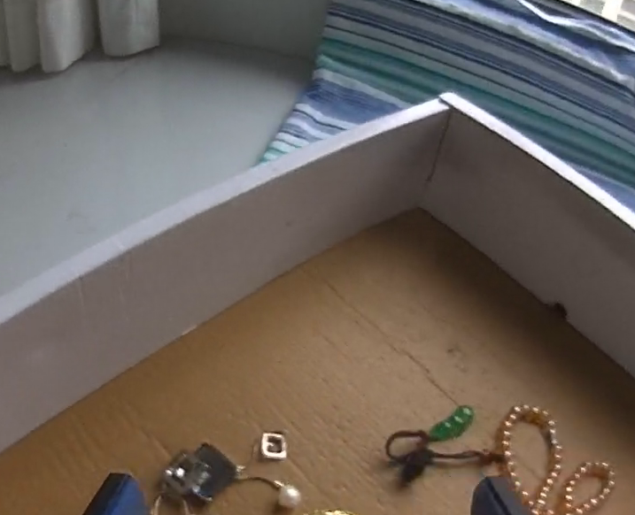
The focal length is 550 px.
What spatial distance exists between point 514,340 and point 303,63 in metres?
0.423

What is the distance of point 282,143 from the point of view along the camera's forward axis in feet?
1.601

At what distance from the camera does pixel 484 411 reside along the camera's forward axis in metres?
0.316

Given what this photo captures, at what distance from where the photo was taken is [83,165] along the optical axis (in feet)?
1.502

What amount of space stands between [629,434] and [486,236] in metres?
0.182

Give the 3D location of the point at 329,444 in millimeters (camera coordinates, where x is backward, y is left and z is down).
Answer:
(-289, -7, 102)

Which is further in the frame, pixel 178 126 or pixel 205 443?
pixel 178 126

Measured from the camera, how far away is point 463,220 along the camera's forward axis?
42.2 centimetres

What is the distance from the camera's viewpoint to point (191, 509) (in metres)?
0.251

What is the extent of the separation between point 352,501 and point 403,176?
0.777ft

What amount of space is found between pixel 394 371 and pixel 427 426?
41 millimetres

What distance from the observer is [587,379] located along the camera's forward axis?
34.4cm

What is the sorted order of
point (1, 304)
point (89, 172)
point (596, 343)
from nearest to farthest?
point (1, 304), point (596, 343), point (89, 172)

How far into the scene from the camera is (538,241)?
1.238ft

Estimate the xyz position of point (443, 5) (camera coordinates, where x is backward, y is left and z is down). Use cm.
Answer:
(-53.9, -13.4, -27.6)

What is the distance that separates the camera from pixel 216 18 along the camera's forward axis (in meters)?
0.622

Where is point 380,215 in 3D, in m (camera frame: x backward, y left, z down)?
(-0.419, -0.048, -0.033)

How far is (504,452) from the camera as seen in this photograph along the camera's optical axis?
29.2 cm

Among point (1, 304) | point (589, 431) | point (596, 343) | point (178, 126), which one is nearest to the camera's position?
point (1, 304)

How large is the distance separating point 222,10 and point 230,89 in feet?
0.427

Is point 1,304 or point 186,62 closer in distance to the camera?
point 1,304

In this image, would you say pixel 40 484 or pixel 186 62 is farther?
pixel 186 62

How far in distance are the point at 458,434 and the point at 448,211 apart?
19.2 centimetres
